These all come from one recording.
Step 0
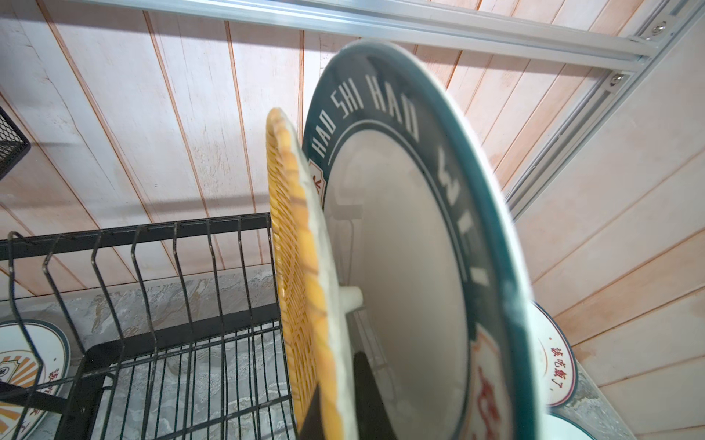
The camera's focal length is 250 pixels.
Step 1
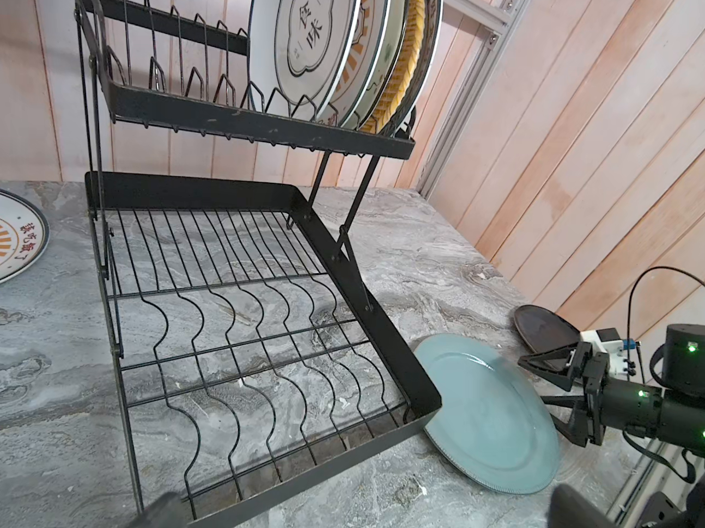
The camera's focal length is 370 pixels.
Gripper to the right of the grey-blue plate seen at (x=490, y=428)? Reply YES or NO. NO
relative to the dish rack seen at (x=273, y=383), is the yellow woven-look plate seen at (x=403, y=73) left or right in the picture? right
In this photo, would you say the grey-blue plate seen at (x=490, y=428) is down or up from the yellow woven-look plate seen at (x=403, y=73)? down
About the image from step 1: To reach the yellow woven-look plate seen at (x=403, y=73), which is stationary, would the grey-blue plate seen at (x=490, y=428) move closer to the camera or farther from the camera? closer
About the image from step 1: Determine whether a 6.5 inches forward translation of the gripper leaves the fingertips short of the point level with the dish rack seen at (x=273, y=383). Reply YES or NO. YES
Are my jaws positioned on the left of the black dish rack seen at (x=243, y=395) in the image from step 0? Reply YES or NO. NO
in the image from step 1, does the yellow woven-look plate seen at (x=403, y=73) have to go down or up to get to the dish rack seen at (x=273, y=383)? down
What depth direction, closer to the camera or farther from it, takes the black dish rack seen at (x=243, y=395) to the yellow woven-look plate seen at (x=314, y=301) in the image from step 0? closer
